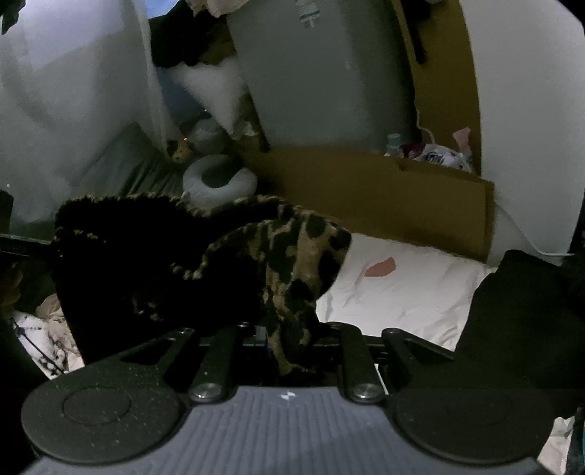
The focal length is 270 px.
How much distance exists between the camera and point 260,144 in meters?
0.963

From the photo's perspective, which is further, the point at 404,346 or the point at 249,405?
the point at 404,346

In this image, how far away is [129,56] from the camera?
765mm

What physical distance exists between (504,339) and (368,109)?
2.061ft

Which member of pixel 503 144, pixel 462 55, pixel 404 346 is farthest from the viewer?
pixel 462 55

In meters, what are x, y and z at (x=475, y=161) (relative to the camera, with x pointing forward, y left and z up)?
(0.624, -0.529, 0.256)

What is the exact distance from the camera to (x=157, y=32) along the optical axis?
74.0cm

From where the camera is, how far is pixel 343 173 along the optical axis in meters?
0.747

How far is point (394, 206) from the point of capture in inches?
25.62

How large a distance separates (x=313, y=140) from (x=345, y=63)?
0.286 m

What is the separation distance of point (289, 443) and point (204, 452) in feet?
0.052

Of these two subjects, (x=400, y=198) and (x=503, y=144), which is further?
(x=400, y=198)

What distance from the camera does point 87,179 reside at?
0.832 metres

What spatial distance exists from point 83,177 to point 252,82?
734 millimetres

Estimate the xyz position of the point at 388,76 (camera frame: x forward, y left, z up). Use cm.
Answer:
(64.8, -28.9, 50.8)

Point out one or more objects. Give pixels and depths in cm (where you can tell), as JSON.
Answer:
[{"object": "cardboard wall", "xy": [384, 197], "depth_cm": 66.7}, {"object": "grey ring pillow", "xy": [219, 183]}, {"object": "printed bag", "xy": [439, 155], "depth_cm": 54.2}]

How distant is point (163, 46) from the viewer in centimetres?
77.4

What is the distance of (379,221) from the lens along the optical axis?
731mm
